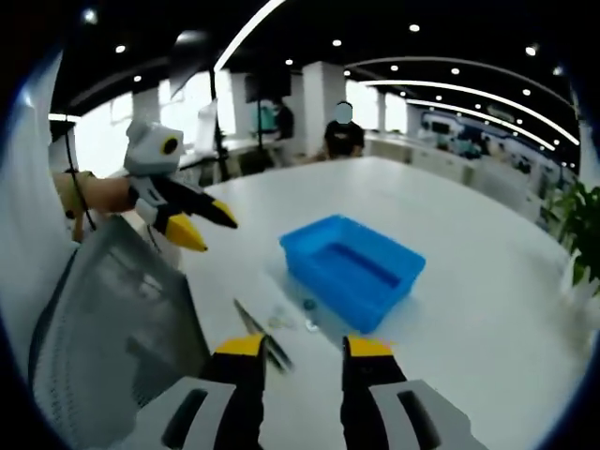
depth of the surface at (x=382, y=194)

Looks like 565 millimetres.

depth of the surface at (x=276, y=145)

Looks like 2097 millimetres.

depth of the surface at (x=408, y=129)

Looks like 5075 millimetres.

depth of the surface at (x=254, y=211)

Looks like 478 millimetres.

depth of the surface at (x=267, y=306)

Looks like 240 millimetres.

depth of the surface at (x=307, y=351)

Looks like 187 millimetres.

